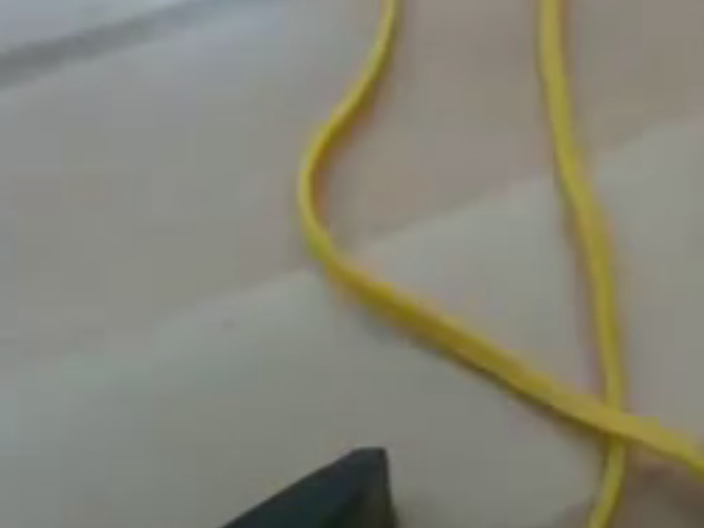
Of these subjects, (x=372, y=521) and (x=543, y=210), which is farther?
(x=543, y=210)

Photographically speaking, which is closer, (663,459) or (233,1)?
(663,459)

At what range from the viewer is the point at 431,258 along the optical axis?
0.405ft

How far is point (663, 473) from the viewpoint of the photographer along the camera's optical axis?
106 mm

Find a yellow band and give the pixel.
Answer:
(551, 289)

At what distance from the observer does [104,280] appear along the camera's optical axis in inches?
4.98

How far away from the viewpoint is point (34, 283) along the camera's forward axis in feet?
0.418

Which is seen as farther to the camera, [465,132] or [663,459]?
[465,132]

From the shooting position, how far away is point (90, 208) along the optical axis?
0.432 feet

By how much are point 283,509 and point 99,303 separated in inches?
1.93

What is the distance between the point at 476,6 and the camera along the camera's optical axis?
0.465 feet

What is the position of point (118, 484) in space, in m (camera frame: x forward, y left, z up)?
(0.114, 0.028, -0.027)

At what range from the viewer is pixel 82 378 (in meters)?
0.121

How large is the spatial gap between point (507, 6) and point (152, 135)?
0.185 ft

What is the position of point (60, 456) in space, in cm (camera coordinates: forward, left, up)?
(11.7, 3.5, -2.4)

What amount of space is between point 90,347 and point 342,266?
33 millimetres

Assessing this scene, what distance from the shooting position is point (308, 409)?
11.6 cm

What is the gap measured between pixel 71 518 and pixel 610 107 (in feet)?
0.299
